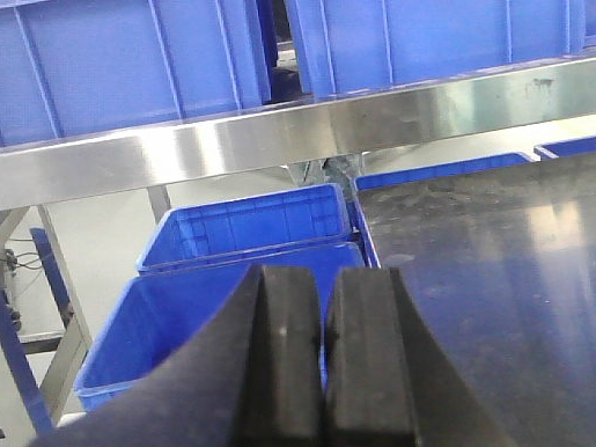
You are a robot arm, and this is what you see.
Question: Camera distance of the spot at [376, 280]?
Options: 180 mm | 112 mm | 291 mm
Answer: 112 mm

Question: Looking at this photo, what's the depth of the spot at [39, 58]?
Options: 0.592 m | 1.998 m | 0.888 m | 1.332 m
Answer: 0.592 m

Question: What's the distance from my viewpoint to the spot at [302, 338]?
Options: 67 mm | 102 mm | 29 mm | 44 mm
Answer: 102 mm

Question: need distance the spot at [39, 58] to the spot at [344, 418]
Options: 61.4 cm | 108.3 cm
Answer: 61.4 cm

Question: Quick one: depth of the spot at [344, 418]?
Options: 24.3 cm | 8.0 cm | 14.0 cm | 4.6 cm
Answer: 8.0 cm

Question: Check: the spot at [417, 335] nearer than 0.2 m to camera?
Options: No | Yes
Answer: Yes

